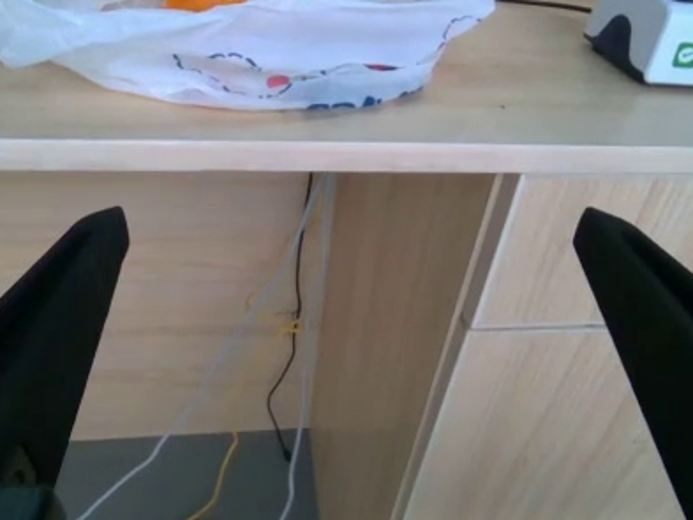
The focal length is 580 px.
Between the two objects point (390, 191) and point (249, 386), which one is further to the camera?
point (249, 386)

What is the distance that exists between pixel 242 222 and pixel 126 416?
554 mm

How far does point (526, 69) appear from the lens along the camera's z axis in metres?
0.422

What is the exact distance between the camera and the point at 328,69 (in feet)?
1.080

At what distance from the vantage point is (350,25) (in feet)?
1.075

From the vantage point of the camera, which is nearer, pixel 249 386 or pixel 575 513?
pixel 575 513

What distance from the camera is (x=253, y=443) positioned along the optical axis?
1.181 m

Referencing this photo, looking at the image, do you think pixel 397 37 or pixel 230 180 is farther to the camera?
pixel 230 180

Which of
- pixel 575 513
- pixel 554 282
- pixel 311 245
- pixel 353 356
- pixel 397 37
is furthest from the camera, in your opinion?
pixel 311 245

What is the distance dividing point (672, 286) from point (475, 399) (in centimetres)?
40.0

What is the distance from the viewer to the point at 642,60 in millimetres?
421

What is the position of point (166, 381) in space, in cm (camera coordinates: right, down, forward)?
(-34.9, 23.6, 109.9)

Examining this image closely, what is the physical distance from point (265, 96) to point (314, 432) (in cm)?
87.1

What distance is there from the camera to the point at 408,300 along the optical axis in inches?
21.17

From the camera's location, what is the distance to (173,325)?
1007 mm

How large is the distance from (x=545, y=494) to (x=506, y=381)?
206 mm

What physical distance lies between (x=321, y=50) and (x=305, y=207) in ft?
1.777

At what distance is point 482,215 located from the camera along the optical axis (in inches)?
15.31

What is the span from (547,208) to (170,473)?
3.308 feet

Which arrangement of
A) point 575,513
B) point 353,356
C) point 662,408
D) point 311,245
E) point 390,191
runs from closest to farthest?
point 662,408
point 390,191
point 575,513
point 353,356
point 311,245

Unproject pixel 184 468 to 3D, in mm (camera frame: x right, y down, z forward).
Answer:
(-326, 417, 1139)

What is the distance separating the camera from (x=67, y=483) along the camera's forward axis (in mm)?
1105

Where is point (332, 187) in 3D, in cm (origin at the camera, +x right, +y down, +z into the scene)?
(-2.2, -10.2, 82.3)
